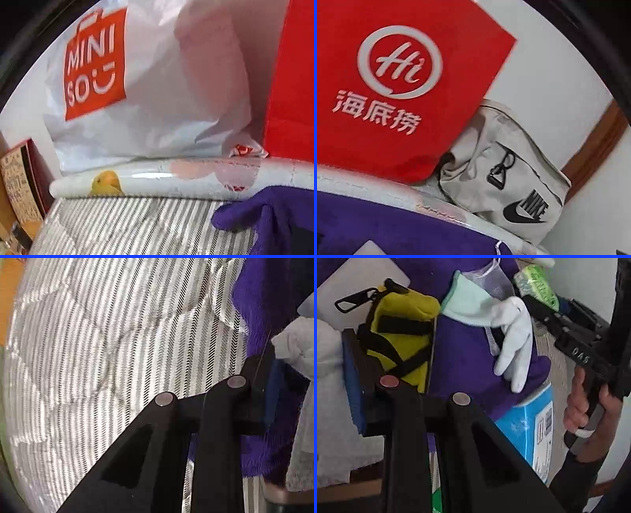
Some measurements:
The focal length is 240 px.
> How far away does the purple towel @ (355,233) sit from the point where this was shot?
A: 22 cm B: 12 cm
A
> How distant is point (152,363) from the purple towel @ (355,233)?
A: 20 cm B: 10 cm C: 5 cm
A
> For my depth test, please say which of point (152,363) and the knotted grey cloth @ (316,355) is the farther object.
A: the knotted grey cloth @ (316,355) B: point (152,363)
B
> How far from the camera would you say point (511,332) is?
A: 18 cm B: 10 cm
A
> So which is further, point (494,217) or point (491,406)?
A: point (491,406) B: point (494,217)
B
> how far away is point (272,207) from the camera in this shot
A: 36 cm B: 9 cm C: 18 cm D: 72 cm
C
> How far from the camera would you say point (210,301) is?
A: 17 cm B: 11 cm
A
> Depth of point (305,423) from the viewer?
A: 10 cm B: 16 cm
A
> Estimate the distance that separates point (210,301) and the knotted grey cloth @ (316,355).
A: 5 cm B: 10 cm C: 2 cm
B
